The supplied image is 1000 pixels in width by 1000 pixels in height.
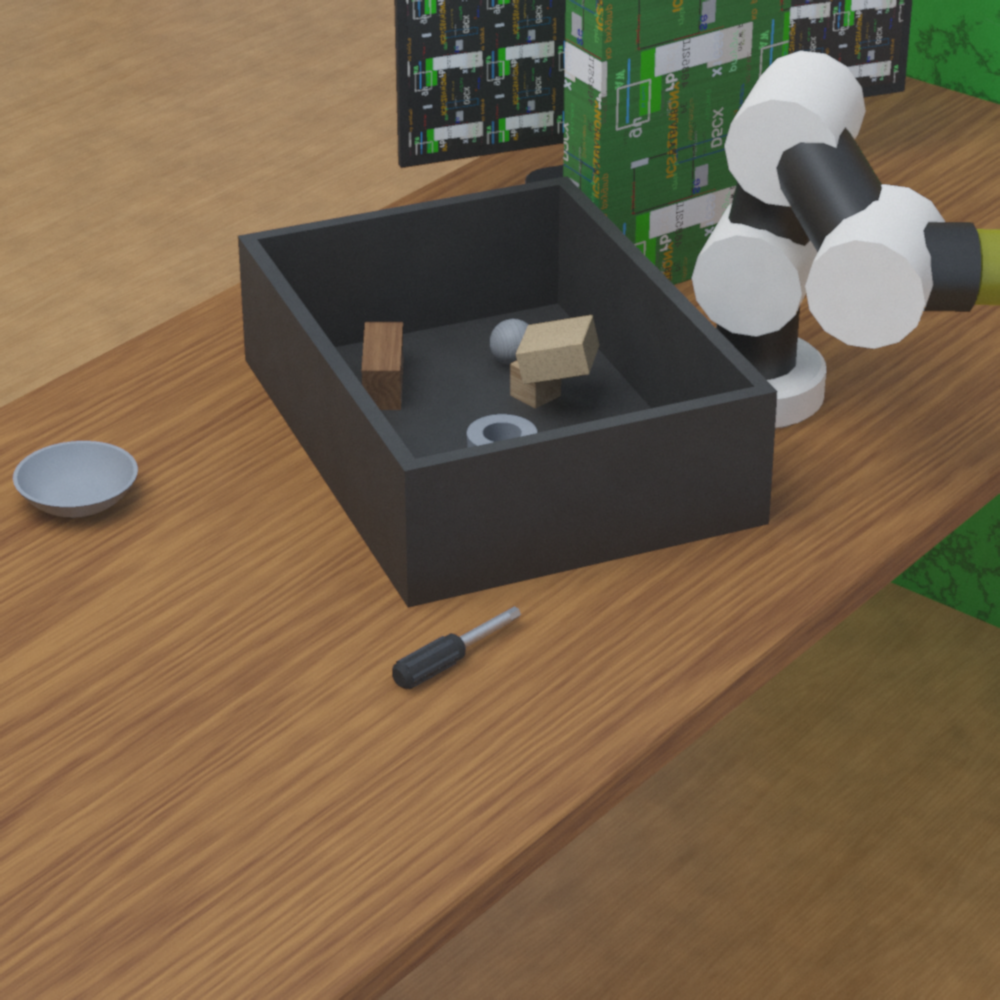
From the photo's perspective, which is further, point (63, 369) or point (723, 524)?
point (63, 369)

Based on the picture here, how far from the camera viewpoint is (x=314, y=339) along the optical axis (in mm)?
2065

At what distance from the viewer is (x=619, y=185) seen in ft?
7.549

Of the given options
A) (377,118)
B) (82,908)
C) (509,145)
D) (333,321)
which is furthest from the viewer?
(377,118)

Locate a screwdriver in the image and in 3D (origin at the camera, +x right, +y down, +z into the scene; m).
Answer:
[444, 652], at (-0.040, 0.109, 1.890)

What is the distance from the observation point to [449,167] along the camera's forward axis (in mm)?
4042

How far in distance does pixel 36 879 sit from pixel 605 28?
89.8 centimetres

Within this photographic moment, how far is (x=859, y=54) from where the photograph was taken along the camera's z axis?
252.8cm

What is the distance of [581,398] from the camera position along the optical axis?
2219 mm

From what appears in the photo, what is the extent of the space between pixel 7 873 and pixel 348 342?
717 millimetres

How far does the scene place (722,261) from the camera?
211.5cm

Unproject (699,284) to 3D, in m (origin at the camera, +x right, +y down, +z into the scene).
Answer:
(0.161, -0.173, 2.133)

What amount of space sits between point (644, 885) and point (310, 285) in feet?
2.492

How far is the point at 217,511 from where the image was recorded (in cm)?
207.9

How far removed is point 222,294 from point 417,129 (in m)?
0.233

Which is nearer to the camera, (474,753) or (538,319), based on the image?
(474,753)

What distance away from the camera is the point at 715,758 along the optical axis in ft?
9.266

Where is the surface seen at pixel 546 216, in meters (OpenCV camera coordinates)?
(0.040, -0.247, 2.308)

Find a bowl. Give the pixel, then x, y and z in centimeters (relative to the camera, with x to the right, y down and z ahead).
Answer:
[75,477], at (-33.8, -1.8, 211.1)
